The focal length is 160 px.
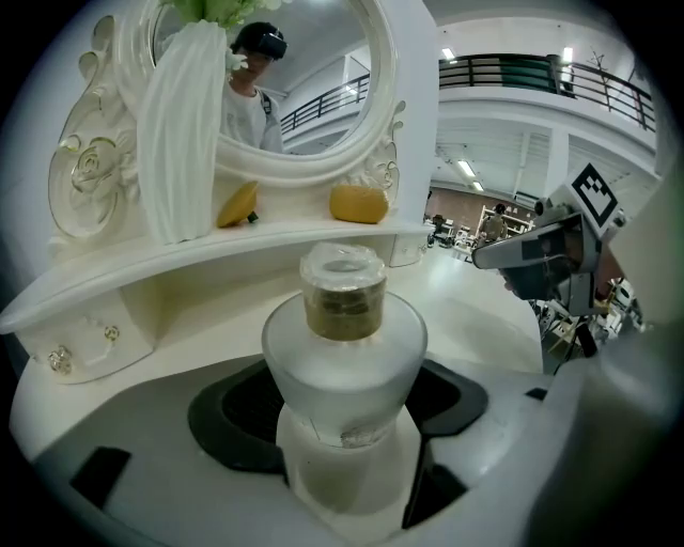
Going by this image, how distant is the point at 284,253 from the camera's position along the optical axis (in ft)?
0.836

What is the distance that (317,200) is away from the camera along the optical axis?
0.859 ft

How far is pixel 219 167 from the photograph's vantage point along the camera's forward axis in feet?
0.471

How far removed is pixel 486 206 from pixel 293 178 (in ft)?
20.872

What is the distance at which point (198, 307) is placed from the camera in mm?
155

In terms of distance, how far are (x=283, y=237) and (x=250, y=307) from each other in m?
0.096

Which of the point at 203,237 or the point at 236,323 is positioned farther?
the point at 236,323

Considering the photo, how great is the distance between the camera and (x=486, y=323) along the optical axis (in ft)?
0.619

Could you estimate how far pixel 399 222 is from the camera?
34.7cm

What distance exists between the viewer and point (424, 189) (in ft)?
1.953

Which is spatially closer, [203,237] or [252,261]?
[203,237]

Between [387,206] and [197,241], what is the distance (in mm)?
272

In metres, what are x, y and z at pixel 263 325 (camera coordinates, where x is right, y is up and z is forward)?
(-0.083, -0.056, 0.156)

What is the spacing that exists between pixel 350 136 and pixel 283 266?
0.962 feet

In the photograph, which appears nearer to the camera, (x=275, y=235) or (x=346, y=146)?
(x=275, y=235)

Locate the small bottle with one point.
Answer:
[342,358]

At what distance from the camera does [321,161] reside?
235 millimetres

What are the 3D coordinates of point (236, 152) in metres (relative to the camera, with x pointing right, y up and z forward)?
(-0.131, 0.150, 0.151)
